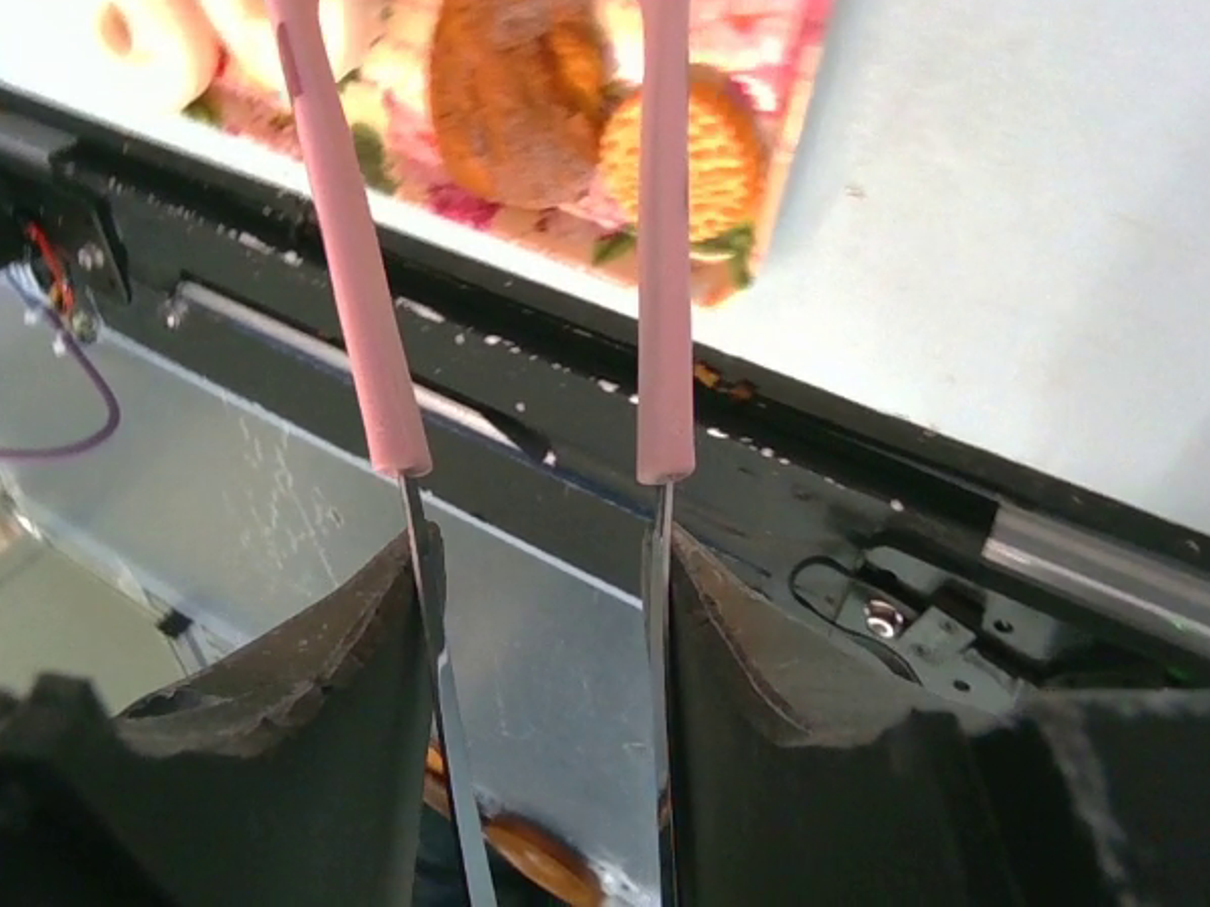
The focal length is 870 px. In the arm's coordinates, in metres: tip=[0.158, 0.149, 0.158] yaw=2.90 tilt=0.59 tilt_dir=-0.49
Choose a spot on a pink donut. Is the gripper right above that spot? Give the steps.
Pink donut: at (148, 49)
Going straight down, the gripper lands at: (836, 173)
Offset right in the picture ~ -0.243 m
Offset up in the picture ~ 0.002 m
Picture right, in the arm's axes = (cos(yaw), sin(yaw)) = (cos(2.90), sin(2.90)) = (-0.971, 0.239)
Picture up, in the arm's axes = (-sin(yaw), cos(yaw)) = (-0.239, -0.971)
Move = offset right * picture right + offset up * picture up = -0.243 * (-0.971, 0.239) + 0.002 * (-0.239, -0.971) = (0.235, -0.060) m
New position = tip + move = (0.158, 0.149) + (0.235, -0.060) = (0.393, 0.089) m
Length of the move = sqrt(0.235**2 + (-0.060)**2) = 0.243 m
Lined up (within 0.02 m)? 0.243 >= 0.02, so no
